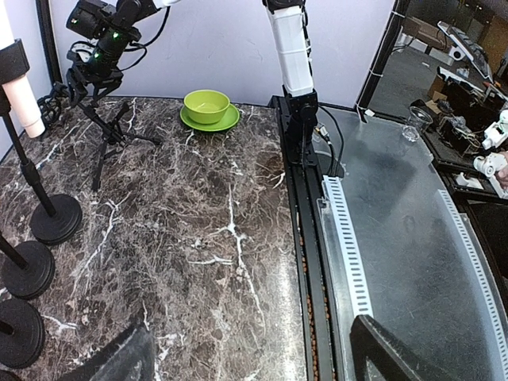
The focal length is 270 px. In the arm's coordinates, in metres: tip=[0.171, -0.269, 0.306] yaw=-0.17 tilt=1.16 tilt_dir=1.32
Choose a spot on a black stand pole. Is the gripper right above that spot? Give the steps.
Black stand pole: at (28, 273)
Where the gripper would land: (217, 377)
Offset right in the image: about -0.319 m
Offset up in the image: about 0.104 m
Image right, in the arm's axes = (cos(yaw), sin(yaw)) = (cos(-0.17), sin(-0.17)) = (0.986, -0.169)
Image up, in the arm's axes = (-sin(yaw), cos(yaw)) = (0.169, 0.986)
Move = offset right * image right + offset up * image up = -0.319 * (0.986, -0.169) + 0.104 * (0.169, 0.986) = (-0.297, 0.156) m
Goal = tip + move = (0.171, -0.269) + (-0.297, 0.156) = (-0.126, -0.113) m
Length of the move = sqrt((-0.297)^2 + 0.156^2) = 0.335 m
Lined up (within 0.02 m)? 0.335 >= 0.02, so no
